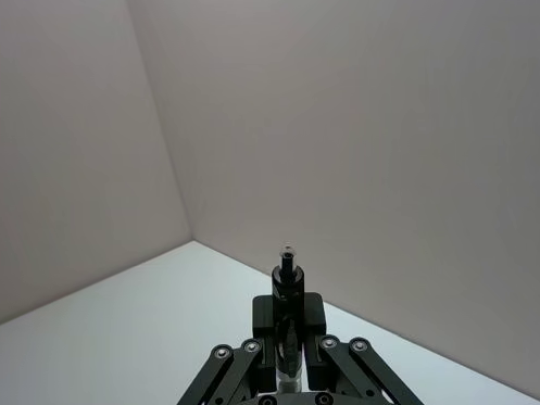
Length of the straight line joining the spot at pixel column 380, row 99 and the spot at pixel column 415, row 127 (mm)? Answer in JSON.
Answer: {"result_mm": 50}
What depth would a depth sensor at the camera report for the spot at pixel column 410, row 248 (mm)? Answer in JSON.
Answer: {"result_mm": 498}
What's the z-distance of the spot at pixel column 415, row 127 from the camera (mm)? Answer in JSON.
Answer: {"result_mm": 431}
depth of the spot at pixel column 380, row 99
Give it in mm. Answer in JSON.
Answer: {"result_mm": 453}
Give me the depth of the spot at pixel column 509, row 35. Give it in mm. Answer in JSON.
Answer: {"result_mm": 327}
